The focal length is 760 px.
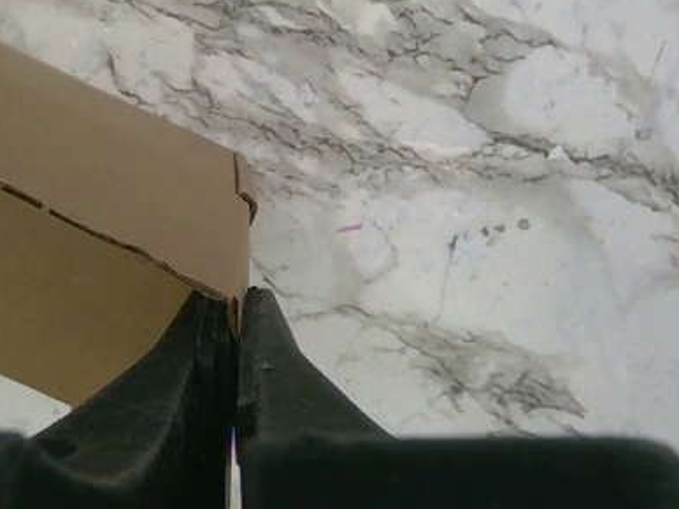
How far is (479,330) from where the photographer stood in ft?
1.248

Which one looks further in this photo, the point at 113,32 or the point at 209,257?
the point at 113,32

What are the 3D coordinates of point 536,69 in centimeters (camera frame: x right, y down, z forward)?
(9.2, -8.8, 36.4)

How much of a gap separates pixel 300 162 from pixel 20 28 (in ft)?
0.460

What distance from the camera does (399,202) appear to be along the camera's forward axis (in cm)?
36.4

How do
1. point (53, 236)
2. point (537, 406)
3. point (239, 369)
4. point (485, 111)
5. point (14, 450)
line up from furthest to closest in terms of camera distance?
point (537, 406), point (485, 111), point (53, 236), point (239, 369), point (14, 450)

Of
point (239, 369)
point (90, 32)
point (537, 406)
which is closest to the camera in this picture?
point (239, 369)

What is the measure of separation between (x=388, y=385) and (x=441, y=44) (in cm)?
16.4

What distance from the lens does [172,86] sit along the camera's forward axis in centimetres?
33.8

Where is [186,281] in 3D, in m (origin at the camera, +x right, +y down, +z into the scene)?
(-0.032, 0.006, 0.156)

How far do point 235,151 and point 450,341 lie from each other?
138 mm

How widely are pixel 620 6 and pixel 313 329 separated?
0.691ft

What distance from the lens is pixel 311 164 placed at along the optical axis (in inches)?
13.93

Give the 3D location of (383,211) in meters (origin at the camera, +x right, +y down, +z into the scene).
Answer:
(0.020, -0.021, 0.363)

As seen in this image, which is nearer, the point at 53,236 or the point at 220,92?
the point at 53,236

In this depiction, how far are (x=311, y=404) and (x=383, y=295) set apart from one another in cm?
28.3

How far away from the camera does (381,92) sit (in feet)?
1.160

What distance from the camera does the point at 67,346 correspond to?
166 millimetres

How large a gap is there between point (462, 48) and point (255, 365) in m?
0.288

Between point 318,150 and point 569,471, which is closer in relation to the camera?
point 569,471

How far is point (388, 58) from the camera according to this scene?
1.154ft

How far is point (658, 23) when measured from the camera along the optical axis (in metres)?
0.370

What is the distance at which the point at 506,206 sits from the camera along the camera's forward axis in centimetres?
37.2
